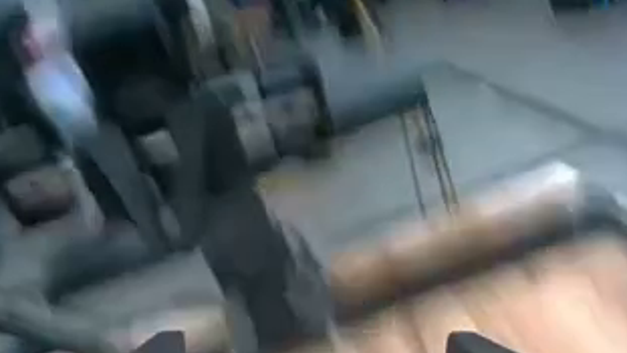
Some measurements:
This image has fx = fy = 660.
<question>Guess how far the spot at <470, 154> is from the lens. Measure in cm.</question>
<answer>Around 340.1 centimetres.</answer>
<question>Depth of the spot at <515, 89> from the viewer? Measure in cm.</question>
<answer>Around 408.1 centimetres.</answer>
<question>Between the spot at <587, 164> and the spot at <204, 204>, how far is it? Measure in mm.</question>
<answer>2813 millimetres or so.</answer>
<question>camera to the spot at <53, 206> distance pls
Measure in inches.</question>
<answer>About 13.6 inches from the camera.</answer>
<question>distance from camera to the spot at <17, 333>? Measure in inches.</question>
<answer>I'd say 25.3 inches.</answer>
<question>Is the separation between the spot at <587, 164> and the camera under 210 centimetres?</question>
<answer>No</answer>
